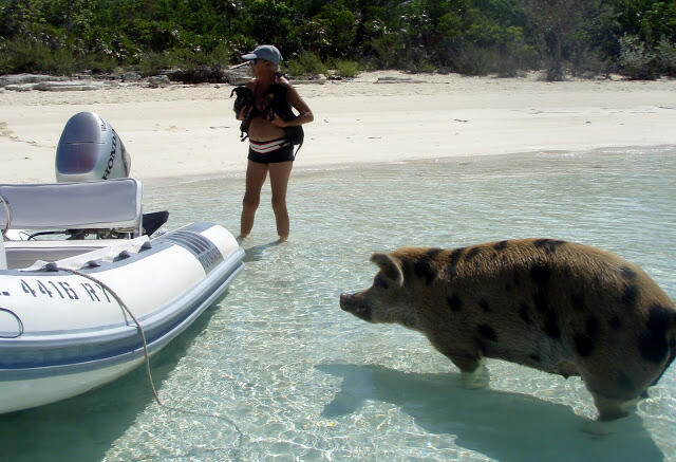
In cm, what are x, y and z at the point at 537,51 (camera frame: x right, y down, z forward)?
(655, -591, 2480)

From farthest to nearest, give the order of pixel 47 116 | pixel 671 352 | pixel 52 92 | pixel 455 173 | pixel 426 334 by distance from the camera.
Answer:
pixel 52 92 → pixel 47 116 → pixel 455 173 → pixel 426 334 → pixel 671 352

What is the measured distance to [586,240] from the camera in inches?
281

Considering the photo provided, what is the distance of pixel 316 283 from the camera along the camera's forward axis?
6176mm

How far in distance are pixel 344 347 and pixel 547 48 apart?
21881 millimetres

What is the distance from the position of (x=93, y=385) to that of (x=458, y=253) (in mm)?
2008

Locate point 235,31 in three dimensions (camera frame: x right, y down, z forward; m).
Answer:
(-3.46, -6.72, 25.36)

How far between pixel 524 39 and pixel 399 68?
4475mm

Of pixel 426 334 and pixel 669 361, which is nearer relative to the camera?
pixel 669 361

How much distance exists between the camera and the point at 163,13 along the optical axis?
26.8 meters

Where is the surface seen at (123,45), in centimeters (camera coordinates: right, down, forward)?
(-661, -568, 2317)

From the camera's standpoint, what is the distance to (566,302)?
3.38 meters

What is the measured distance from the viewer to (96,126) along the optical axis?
6.21 meters

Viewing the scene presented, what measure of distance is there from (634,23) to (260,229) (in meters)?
22.6

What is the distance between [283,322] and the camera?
5363 millimetres

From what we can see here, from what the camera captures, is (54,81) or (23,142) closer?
(23,142)

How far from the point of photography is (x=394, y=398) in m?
4.27

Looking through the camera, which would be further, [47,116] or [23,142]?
[47,116]

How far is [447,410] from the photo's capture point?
413 centimetres

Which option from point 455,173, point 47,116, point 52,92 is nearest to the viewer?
point 455,173

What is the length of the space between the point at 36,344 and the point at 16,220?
2.28 m

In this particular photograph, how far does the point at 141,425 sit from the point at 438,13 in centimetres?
2372

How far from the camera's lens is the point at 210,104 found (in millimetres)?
16484
